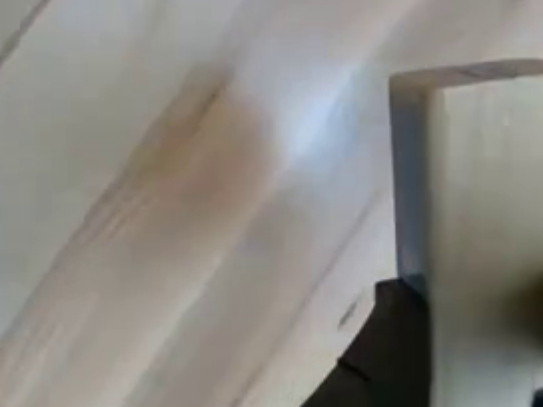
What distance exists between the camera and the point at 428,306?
0.299 ft

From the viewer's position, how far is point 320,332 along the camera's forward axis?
0.231 meters

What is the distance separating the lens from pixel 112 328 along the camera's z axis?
21.4 cm

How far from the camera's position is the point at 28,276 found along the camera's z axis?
0.206 metres

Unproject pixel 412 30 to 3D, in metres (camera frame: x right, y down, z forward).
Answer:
(0.049, -0.060, 0.220)

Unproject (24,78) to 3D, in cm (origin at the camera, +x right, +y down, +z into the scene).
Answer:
(-7.0, -3.6, 19.6)

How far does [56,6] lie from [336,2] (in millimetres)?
85

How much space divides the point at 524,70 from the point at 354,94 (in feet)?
0.425

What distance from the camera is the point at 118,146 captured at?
0.672ft

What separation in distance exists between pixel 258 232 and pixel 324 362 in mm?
54

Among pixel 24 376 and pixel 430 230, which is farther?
pixel 24 376

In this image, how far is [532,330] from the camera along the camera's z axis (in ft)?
0.312

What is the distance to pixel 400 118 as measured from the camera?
0.311 feet

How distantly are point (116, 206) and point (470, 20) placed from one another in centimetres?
13.6

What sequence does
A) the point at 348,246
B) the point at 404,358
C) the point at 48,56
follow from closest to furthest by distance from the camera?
the point at 404,358, the point at 48,56, the point at 348,246

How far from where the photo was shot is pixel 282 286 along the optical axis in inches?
8.84

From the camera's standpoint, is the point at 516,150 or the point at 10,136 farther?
the point at 10,136
